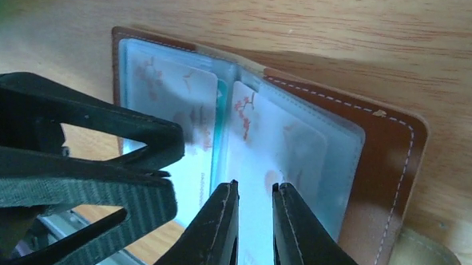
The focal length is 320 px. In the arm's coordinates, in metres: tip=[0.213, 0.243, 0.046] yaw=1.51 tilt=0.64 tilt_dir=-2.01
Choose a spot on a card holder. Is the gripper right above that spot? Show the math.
Card holder: pixel (371, 141)
Spot straight below the gripper: (293, 168)
Offset right in the picture ≈ 0.025 m
Offset up in the picture ≈ 0.015 m
Picture right, in the arm's axes = (cos(yaw), sin(yaw)) = (cos(1.51), sin(1.51)) = (0.061, 0.998)
Picture up, in the arm's axes = (-sin(yaw), cos(yaw)) = (-0.998, 0.061)
Move = offset right · picture right + offset up · picture up = 0.025 · (0.061, 0.998) + 0.015 · (-0.998, 0.061) = (-0.013, 0.026) m
New position = tip + move = (0.213, 0.243) + (-0.013, 0.026) = (0.200, 0.269) m
Distance to move = √((-0.013)² + 0.026²) = 0.029 m
Lined up (within 0.02 m)? 0.029 ≥ 0.02, so no
